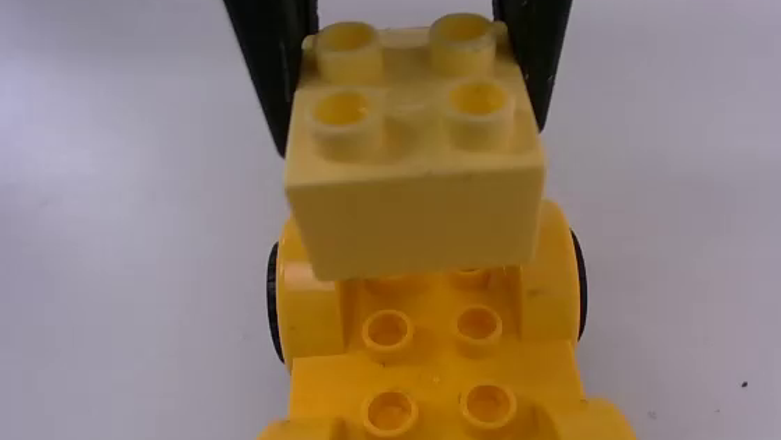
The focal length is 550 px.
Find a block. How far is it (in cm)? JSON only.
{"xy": [419, 213], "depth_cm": 7.2}
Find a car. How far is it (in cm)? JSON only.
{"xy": [437, 372], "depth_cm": 9.8}
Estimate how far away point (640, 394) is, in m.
0.12
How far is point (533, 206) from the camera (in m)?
0.07
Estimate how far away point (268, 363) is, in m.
0.12
